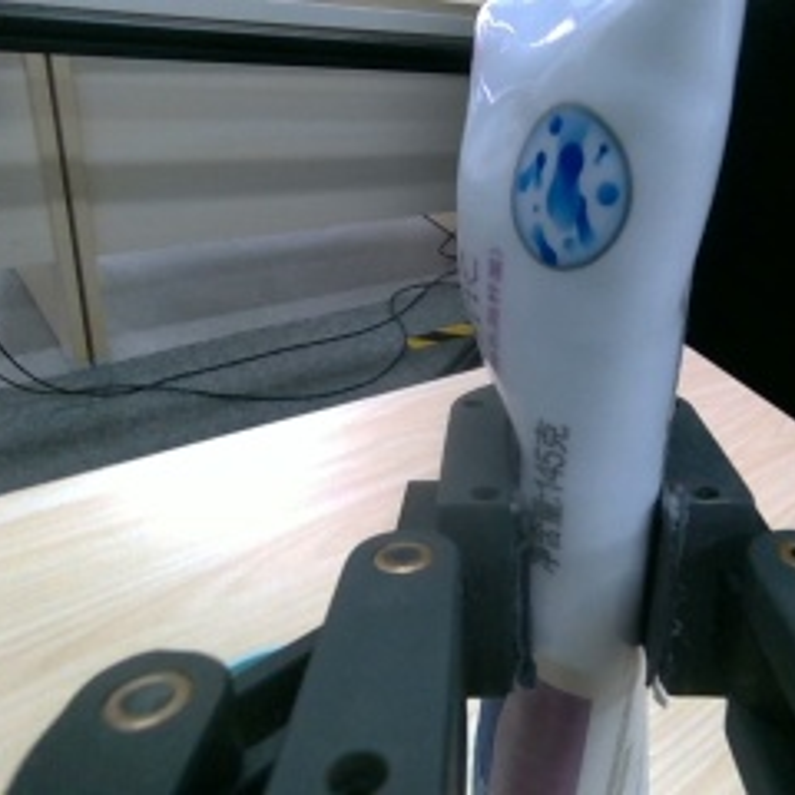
What's the minimum gripper opening that fits around the blue round logo (centimeters)? Return JSON. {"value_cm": 1.1}
